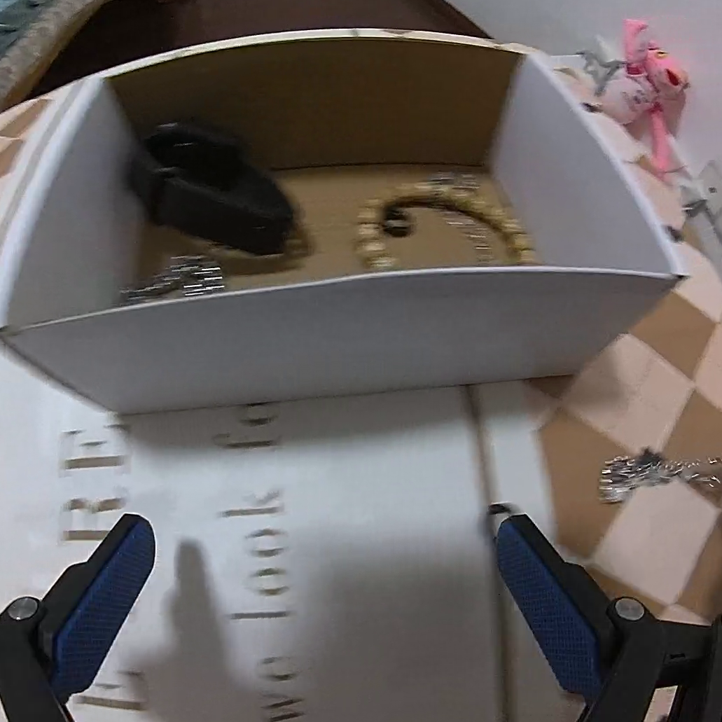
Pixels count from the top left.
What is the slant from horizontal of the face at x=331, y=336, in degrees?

89

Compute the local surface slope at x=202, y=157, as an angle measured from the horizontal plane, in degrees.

74

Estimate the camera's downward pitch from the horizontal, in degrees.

66

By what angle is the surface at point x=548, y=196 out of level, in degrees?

89

